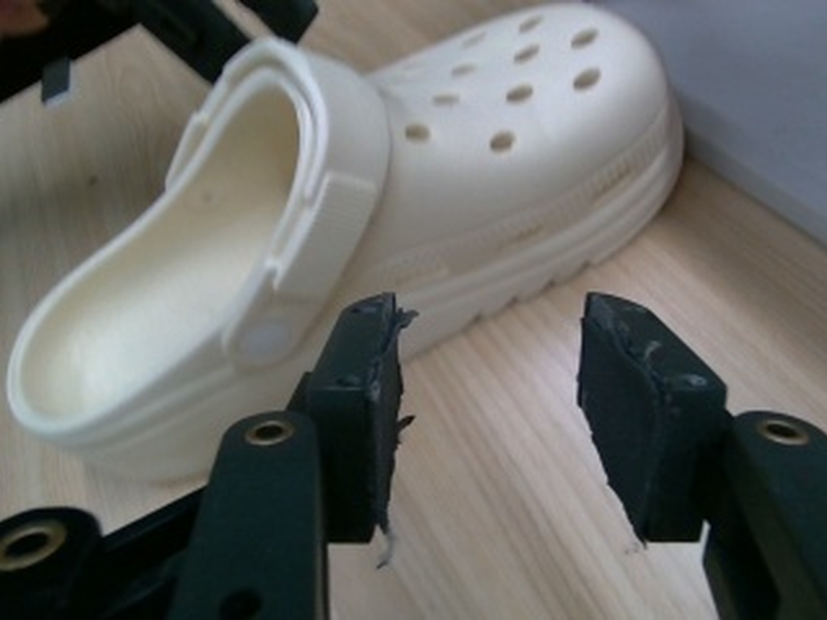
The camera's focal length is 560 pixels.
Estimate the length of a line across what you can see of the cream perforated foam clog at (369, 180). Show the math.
Real size ≈ 24.2 cm
Edge pixels: (8, 374), (639, 37)
Size in pixels = √((639 - 8)² + (374 - 37)²) = 715 px
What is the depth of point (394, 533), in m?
0.18
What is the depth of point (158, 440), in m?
0.19
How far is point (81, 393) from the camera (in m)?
0.20
